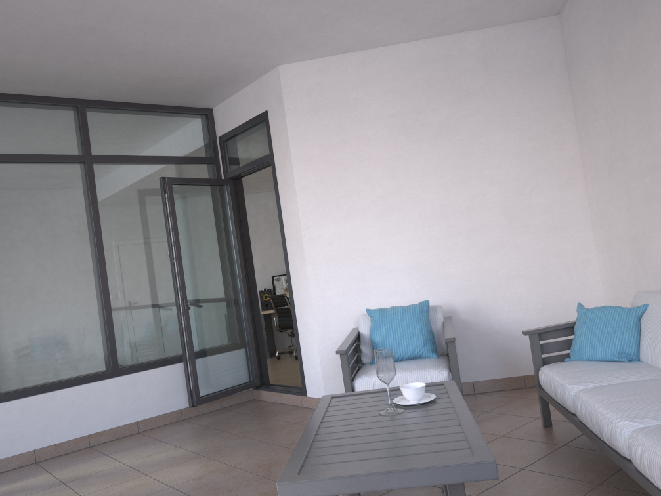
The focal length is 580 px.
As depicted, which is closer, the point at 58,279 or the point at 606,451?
the point at 606,451

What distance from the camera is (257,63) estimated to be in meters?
4.78

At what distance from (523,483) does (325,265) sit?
245 centimetres

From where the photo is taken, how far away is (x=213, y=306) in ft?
17.5

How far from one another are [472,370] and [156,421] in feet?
8.93

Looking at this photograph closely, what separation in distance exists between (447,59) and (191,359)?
10.8 ft

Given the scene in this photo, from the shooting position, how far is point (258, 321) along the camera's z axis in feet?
18.8

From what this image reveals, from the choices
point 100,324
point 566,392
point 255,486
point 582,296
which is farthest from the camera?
point 100,324

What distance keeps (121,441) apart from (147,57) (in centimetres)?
304

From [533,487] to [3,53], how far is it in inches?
164

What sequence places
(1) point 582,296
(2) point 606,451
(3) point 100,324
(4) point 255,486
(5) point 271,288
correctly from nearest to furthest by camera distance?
(2) point 606,451, (4) point 255,486, (1) point 582,296, (3) point 100,324, (5) point 271,288

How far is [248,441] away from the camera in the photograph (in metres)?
4.20

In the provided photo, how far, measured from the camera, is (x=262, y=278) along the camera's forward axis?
32.1 feet

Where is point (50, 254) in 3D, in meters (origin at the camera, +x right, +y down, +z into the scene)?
(-2.28, 0.05, 4.73)

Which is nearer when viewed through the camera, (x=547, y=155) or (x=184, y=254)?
(x=547, y=155)

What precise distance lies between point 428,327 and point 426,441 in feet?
7.10

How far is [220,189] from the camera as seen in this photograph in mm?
5565

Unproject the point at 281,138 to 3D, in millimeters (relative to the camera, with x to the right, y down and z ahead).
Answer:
(-418, -928, 4943)

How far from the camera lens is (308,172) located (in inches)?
190

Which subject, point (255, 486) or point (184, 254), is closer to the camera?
point (255, 486)

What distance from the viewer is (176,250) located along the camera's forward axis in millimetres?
5054

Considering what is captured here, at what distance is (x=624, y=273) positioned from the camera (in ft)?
13.4

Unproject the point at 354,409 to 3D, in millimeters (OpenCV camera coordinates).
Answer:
(112, 769, 2764)
